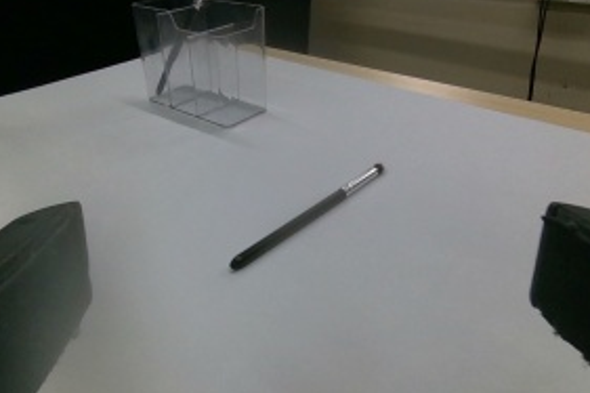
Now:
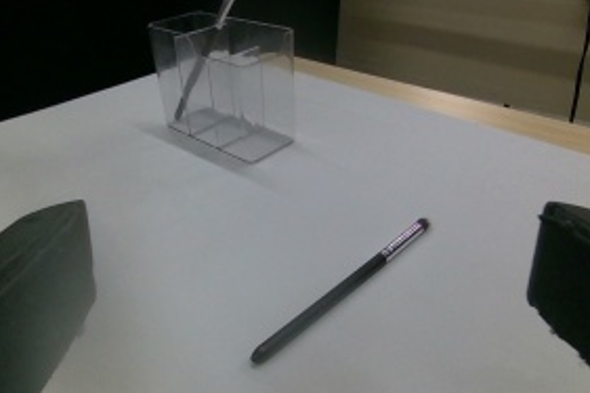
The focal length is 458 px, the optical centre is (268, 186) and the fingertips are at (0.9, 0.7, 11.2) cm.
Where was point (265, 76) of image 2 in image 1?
[239, 52]
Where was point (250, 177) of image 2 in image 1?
[227, 139]
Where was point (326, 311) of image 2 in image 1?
[294, 232]
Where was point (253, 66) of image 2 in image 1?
[228, 41]
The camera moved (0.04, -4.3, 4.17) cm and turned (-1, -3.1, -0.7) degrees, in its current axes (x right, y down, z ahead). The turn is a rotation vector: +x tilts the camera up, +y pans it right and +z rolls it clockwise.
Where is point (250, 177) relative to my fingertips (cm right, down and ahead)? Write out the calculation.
Match in image 1: (227, 139)
Lens distortion: small
With the camera's turn undone = (227, 139) rotated by (1, 3.1, 0.7) degrees = (252, 131)
Parallax in y = 131 − 177 = -46 px
Pixels from centre = 131 − 186 = -55 px
Depth = (focal length × move down − pixels from centre × move ahead) / parallax = (458 × (-4.3) − (-55) × 4.17) / (-46) = (-1969.4 − (-229.35)) / (-46) = -1740.05 / (-46) = 37.8 cm
Right of the camera = (x − centre x) × depth / focal length = (250 − 268) × 37.8 / 458 = -1.5 cm
Down from the camera = (y − centre y) × depth / focal length = (177 − 186) × 37.8 / 458 = -0.7 cm
From the fingertips = (right, down, depth) − fingertips = (-1.5, -0.7, 37.8) − (0.9, 0.7, 11.2) = (-2.4, -1.4, 26.6) cm
Between the fingers? no
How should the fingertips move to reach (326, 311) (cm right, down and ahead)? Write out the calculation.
Match in image 1: (294, 232)
Lens distortion: small
With the camera's turn undone = (294, 232) rotated by (1, 3.1, 0.7) degrees = (318, 225)
Parallax in y = 225 − 311 = -86 px
Pixels from centre = 225 − 186 = 39 px
Depth = (focal length × move down − pixels from centre × move ahead) / parallax = (458 × (-4.3) − 39 × 4.17) / (-86) = (-1969.4 − 162.63) / (-86) = -2132.03 / (-86) = 24.8 cm
Right of the camera = (x − centre x) × depth / focal length = (326 − 268) × 24.8 / 458 = 3.1 cm
Down from the camera = (y − centre y) × depth / focal length = (311 − 186) × 24.8 / 458 = 6.8 cm
From the fingertips = (right, down, depth) − fingertips = (3.1, 6.8, 24.8) − (0.9, 0.7, 11.2) = (2.2, 6.1, 13.6) cm
Between the fingers? no
